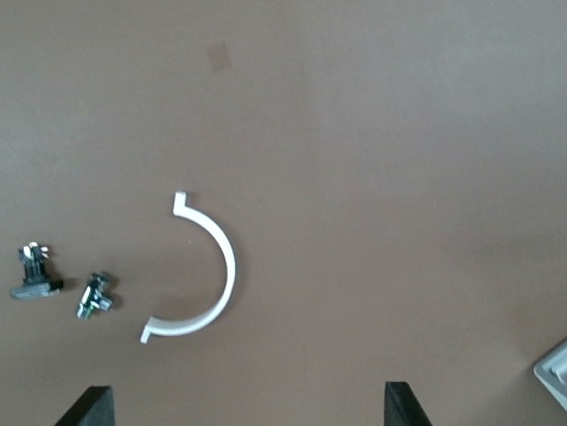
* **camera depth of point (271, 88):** 546 mm
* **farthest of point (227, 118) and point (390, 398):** point (227, 118)
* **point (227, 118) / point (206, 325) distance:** 262 mm
